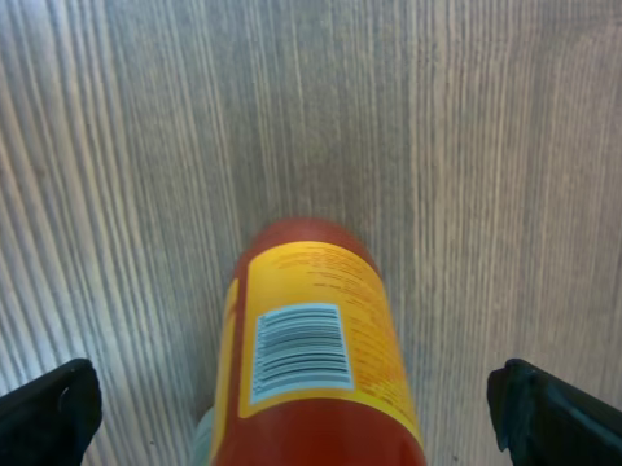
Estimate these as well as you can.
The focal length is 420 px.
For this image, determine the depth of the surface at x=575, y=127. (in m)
Approx. 0.189 m.

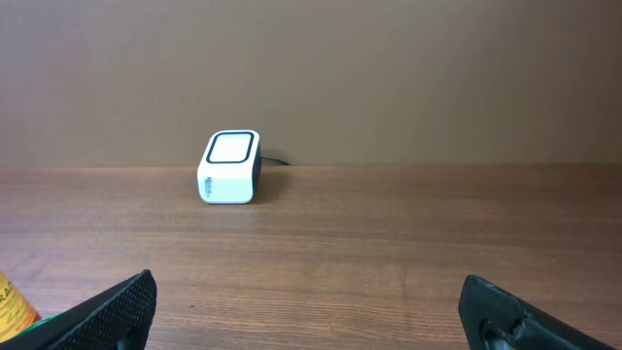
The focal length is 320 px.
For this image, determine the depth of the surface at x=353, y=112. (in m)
Approx. 0.592 m.

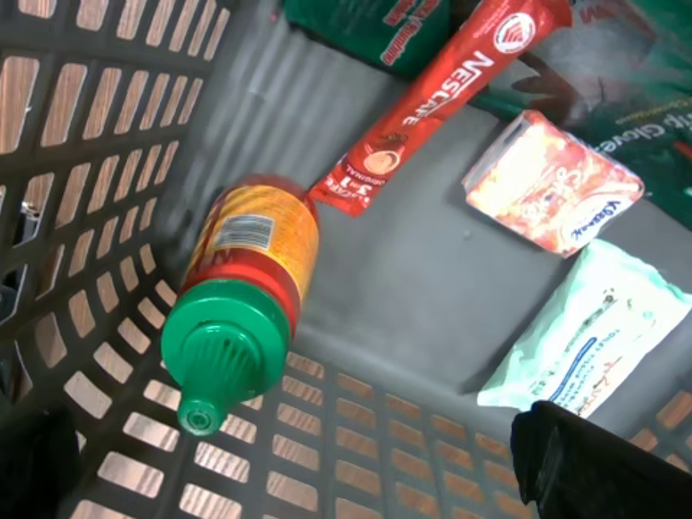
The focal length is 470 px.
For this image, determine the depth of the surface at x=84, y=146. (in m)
Approx. 0.150 m.

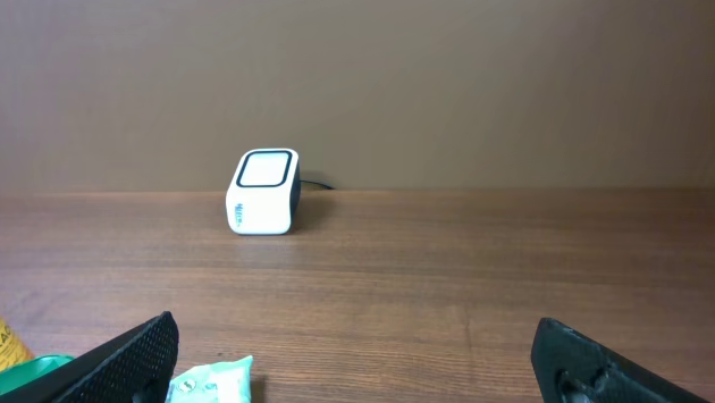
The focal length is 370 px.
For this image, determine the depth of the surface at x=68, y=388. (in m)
Approx. 0.060 m.

